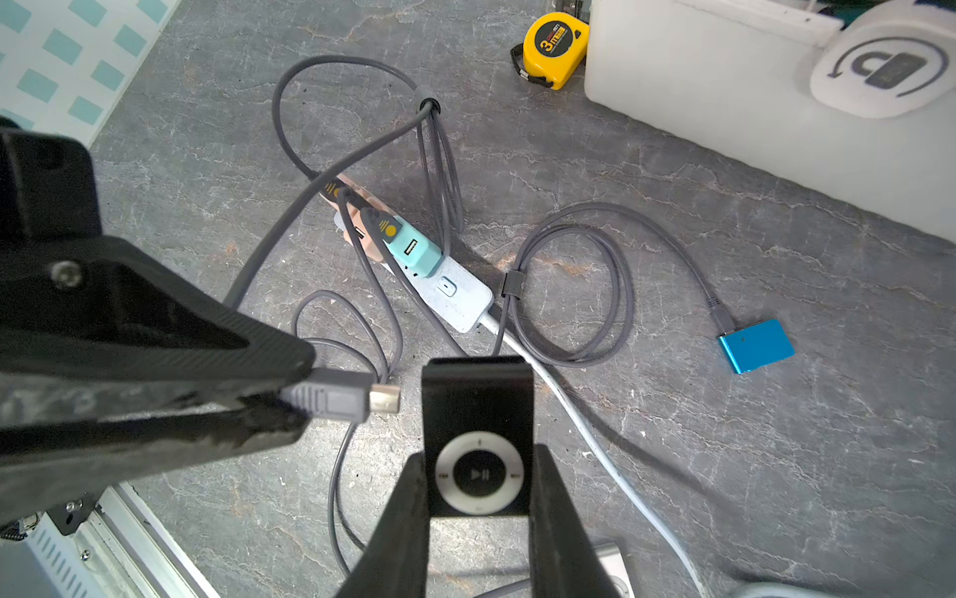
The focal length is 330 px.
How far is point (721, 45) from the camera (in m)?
0.20
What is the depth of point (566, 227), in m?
0.30
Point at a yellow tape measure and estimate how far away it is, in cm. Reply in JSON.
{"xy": [552, 48], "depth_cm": 31.1}
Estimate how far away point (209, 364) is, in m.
0.07
